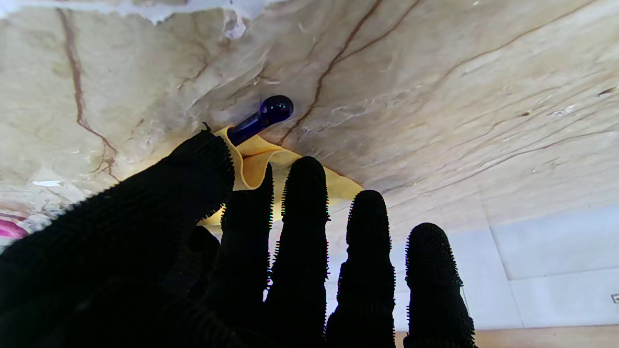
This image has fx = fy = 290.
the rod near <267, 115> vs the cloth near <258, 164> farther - The cloth
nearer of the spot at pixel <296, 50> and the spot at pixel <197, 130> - The spot at pixel <296, 50>
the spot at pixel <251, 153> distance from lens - 12 centimetres
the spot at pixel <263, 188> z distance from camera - 13 centimetres
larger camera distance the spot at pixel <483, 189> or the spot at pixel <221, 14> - The spot at pixel <483, 189>
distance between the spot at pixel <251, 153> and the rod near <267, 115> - 3 centimetres
